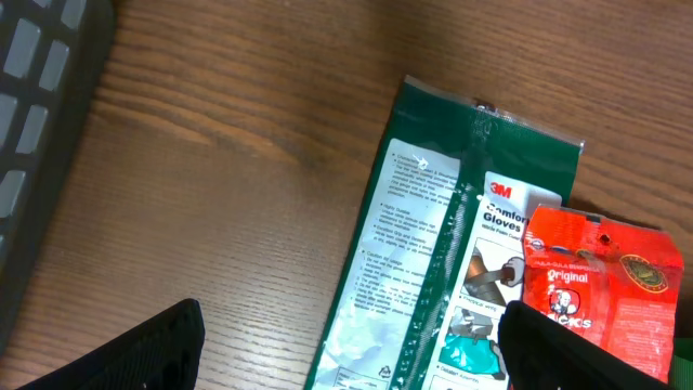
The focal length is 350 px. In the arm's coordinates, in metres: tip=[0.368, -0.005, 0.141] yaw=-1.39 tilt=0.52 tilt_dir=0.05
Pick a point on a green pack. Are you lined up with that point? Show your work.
Green pack: pixel (470, 167)
Spot straight below the gripper: (328, 255)
Error right in the image ≈ 0.098 m
Error up in the image ≈ 0.062 m
Image right, in the arm's axes = (cos(yaw), sin(yaw)) = (cos(-1.39), sin(-1.39)) = (0.180, -0.984)
Image up, in the arm's axes = (-sin(yaw), cos(yaw)) = (0.984, 0.180)
Move = error right * image right + error up * image up = 0.098 * (0.180, -0.984) + 0.062 * (0.984, 0.180) = (0.079, -0.085) m
Target = tip + move = (0.368, -0.005) + (0.079, -0.085) = (0.447, -0.090) m
Distance to move = sqrt(0.079^2 + (-0.085)^2) = 0.116 m
Lined up (within 0.02 m)? 0.116 >= 0.02, so no
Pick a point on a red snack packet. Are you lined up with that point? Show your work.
Red snack packet: pixel (604, 264)
Spot straight below the gripper: (328, 255)
Error right in the image ≈ 0.180 m
Error up in the image ≈ -0.002 m
Image right, in the arm's axes = (cos(yaw), sin(yaw)) = (cos(-1.39), sin(-1.39)) = (0.180, -0.984)
Image up, in the arm's axes = (-sin(yaw), cos(yaw)) = (0.984, 0.180)
Move = error right * image right + error up * image up = 0.180 * (0.180, -0.984) + (-0.002) * (0.984, 0.180) = (0.030, -0.177) m
Target = tip + move = (0.368, -0.005) + (0.030, -0.177) = (0.398, -0.182) m
Distance to move = sqrt(0.030^2 + (-0.177)^2) = 0.180 m
Lined up (within 0.02 m)? 0.180 >= 0.02, so no
